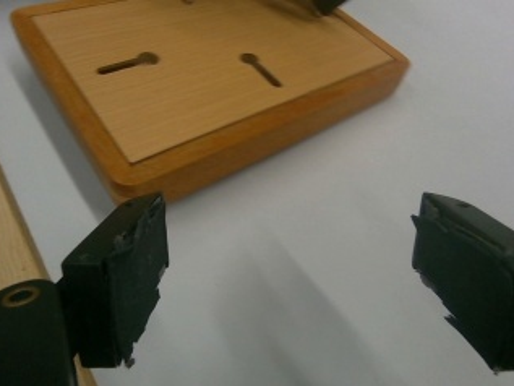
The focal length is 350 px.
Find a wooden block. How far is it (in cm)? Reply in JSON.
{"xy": [180, 111], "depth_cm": 15.2}
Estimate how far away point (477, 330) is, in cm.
7.1
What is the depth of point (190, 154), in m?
0.140
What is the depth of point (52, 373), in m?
0.047
